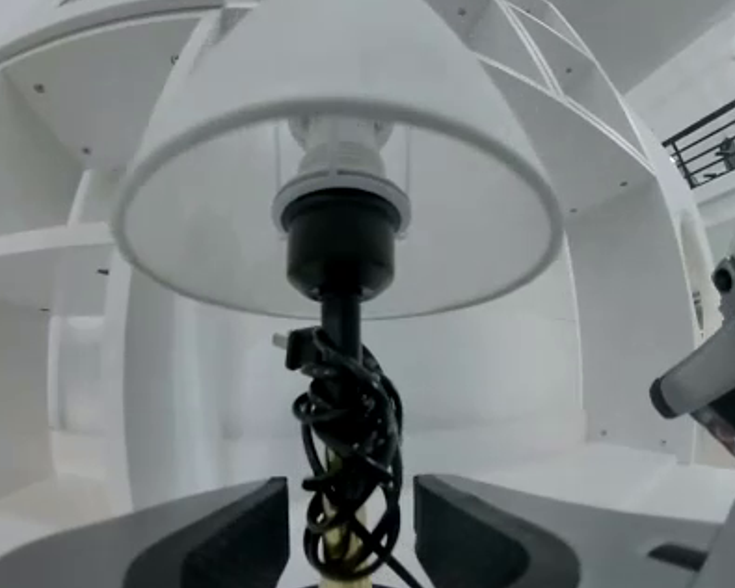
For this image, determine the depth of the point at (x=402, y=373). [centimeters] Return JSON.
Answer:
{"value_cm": 40.8}
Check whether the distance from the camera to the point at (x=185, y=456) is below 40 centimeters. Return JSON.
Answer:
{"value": true}
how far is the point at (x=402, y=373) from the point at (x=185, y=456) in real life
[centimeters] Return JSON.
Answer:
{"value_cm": 30.8}
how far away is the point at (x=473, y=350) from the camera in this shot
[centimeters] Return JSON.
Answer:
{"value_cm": 45.3}
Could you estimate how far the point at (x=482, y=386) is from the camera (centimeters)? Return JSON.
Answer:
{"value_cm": 44.0}
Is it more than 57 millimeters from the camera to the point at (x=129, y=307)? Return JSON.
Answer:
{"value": true}
